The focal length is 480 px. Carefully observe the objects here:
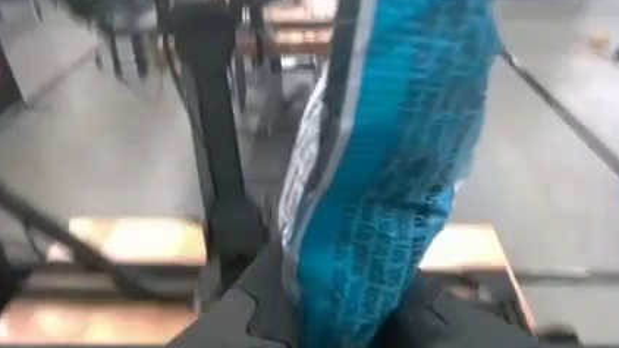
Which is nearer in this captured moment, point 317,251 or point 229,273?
point 317,251

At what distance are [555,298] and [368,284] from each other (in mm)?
2023

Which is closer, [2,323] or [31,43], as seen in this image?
[2,323]

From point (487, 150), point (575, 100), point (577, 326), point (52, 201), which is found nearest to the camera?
point (577, 326)

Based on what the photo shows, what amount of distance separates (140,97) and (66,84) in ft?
2.686

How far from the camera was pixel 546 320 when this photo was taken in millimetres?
1733

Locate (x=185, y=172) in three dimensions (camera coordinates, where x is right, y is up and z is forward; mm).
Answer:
(-703, 8, 2620)

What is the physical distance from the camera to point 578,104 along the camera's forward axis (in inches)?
126.77

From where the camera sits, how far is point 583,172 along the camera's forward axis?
254.1 centimetres

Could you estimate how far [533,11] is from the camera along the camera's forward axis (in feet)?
16.756

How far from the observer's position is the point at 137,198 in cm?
241.6

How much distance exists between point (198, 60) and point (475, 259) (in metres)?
0.500

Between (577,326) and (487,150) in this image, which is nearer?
(577,326)

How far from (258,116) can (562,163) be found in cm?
171.8

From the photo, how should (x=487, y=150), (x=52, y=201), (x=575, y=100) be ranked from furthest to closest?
1. (x=575, y=100)
2. (x=487, y=150)
3. (x=52, y=201)

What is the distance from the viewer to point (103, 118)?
128.43 inches

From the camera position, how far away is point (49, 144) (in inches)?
116.65

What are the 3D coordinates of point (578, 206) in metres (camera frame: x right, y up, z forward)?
(1.267, -0.153, 2.303)

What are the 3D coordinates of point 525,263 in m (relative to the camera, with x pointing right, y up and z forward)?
(0.884, -0.368, 1.989)

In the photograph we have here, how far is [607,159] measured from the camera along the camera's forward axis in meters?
2.645

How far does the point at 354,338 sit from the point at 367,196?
0.024m

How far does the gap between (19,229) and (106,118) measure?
9.072 ft

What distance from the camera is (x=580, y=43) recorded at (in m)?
4.221
